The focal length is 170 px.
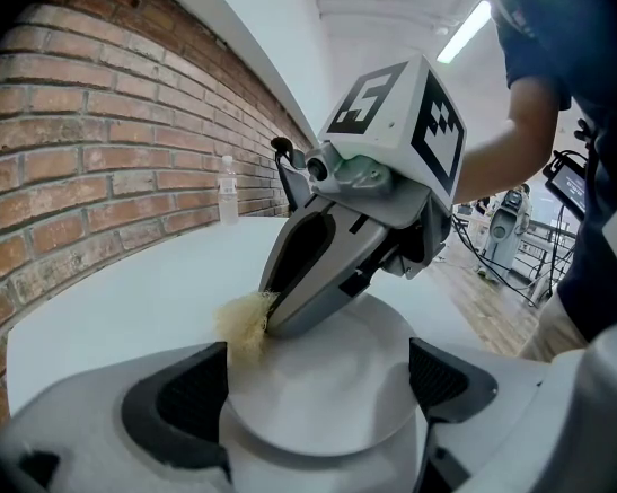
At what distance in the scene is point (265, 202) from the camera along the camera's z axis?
98.0 centimetres

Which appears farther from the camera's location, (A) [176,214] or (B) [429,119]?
(A) [176,214]

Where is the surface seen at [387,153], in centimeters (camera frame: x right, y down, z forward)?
(4.5, -5.5, 8.9)

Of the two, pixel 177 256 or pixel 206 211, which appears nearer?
pixel 177 256

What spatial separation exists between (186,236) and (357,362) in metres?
0.510

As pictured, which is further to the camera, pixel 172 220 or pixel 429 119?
pixel 172 220

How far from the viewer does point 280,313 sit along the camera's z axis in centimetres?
11.8

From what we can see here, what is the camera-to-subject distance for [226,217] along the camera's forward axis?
1.774ft

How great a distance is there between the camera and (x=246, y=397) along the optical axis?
0.080 m

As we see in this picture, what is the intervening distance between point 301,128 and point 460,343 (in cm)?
164.2

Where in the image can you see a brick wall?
(75, 141)

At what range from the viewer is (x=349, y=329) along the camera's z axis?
138 millimetres

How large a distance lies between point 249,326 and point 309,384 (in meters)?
0.055

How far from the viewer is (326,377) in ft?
0.317

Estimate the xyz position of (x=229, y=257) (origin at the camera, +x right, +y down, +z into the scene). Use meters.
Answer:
(-0.144, 0.019, 0.299)

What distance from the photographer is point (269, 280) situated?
13.9cm

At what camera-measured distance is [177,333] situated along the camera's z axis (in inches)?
4.97

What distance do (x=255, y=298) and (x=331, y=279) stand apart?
2.40 inches
